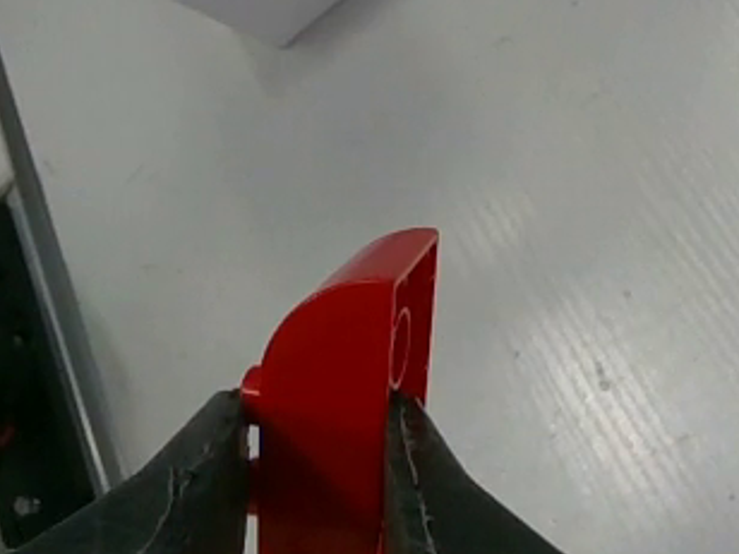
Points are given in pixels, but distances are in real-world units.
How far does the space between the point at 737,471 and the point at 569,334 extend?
0.250 ft

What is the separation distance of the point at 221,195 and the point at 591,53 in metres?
0.194

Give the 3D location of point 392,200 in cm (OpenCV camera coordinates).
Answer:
(1.0, -3.3, 41.0)

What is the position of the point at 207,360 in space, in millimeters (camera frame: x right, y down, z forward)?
(-79, 41, 458)

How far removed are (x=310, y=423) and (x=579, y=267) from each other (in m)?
0.239

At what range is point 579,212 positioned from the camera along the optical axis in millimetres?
360

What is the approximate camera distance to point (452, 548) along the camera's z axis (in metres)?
0.085

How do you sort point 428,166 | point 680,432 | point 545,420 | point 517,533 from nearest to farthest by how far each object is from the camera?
point 517,533 < point 680,432 < point 545,420 < point 428,166

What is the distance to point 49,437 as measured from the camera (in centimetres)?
49.6

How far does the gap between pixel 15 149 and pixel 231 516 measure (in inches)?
19.78

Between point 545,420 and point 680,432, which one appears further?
point 545,420

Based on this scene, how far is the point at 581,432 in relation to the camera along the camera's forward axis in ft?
1.136

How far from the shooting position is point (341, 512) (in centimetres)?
13.7

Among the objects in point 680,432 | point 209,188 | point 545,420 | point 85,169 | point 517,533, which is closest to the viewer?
point 517,533

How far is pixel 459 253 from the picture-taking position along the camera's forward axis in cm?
38.7

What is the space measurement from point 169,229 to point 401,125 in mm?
145

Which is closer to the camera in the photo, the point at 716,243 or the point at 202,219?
the point at 716,243

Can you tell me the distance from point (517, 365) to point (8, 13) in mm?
424

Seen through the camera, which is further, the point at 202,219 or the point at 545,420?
the point at 202,219

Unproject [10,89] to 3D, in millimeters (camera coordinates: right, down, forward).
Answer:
(-227, -118, 591)

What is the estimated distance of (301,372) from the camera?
133 mm

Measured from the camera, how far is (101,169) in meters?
0.524

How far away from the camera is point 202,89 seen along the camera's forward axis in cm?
48.7
